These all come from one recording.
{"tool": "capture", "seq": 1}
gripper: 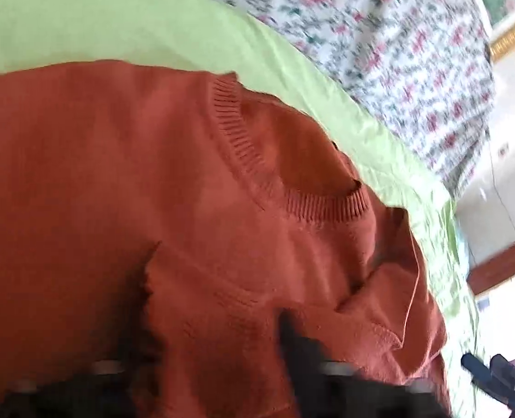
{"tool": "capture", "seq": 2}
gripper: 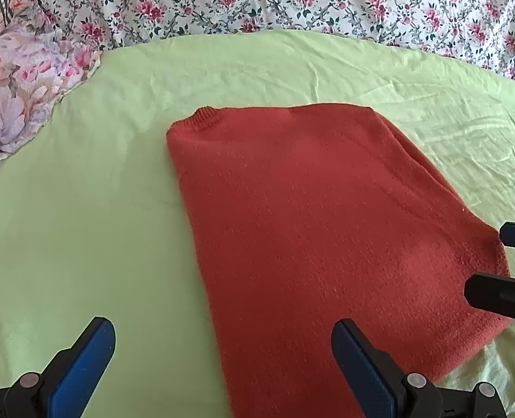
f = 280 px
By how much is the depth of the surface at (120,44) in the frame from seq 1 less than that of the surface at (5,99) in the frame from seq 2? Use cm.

12 centimeters

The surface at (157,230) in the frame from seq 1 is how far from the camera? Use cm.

about 13 centimeters

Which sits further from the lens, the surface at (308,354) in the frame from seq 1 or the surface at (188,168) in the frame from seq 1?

the surface at (188,168) in the frame from seq 1

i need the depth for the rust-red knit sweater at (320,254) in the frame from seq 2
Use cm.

about 19 centimeters

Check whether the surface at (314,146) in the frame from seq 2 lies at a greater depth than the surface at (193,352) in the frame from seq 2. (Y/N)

Y

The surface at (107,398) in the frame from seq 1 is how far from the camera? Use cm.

about 5 centimeters

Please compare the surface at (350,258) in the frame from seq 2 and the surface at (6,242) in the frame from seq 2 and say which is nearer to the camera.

the surface at (350,258) in the frame from seq 2

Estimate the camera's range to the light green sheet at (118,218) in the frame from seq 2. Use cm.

about 25 centimeters

